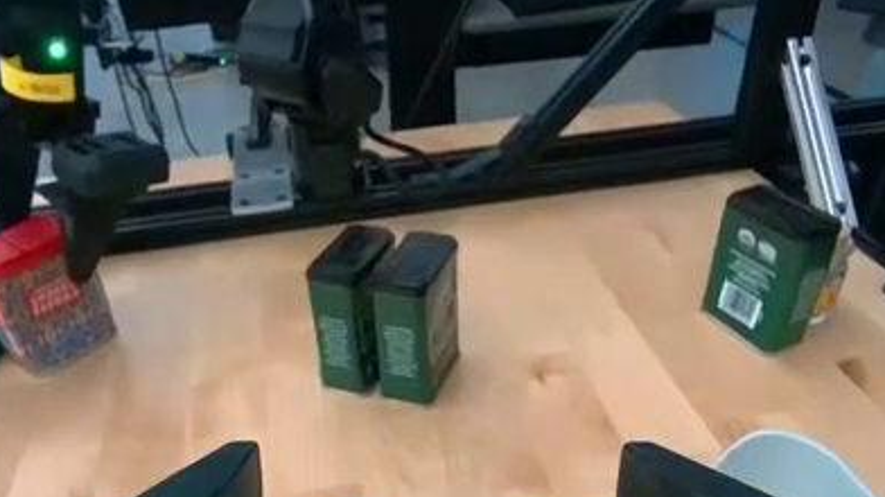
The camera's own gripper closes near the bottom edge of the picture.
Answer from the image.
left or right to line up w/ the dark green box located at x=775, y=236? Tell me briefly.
Looks like right.

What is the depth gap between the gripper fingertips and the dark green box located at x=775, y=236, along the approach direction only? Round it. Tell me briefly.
0.30 m.

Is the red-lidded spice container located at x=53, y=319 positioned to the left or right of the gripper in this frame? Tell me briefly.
Easy: left.

